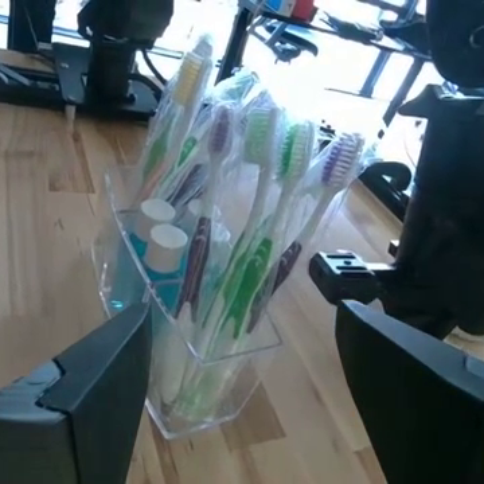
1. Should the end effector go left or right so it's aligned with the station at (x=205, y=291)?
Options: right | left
left
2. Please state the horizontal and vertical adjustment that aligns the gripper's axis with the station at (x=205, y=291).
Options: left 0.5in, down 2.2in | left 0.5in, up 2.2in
left 0.5in, down 2.2in
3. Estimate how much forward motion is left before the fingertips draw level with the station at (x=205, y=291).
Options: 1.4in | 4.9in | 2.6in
4.9in
